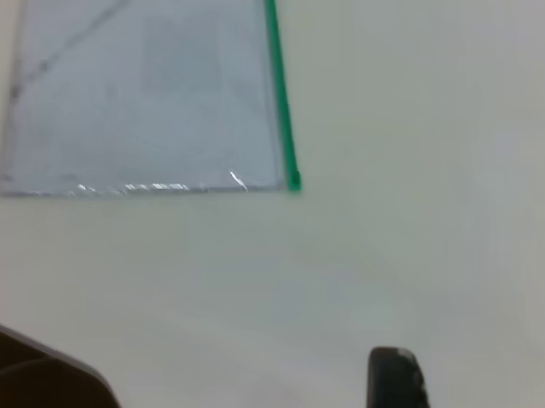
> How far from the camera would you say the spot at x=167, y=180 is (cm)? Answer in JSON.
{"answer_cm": 57.0}
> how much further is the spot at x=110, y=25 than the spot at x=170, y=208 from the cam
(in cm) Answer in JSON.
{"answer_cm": 10.0}
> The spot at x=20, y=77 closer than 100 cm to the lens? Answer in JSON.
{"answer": true}
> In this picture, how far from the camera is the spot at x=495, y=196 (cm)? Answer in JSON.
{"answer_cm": 60.1}
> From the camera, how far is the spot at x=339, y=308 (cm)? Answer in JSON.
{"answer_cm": 52.5}
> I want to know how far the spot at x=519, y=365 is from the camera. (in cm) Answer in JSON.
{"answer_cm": 51.6}
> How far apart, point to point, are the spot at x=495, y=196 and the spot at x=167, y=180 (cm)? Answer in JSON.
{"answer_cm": 27.5}
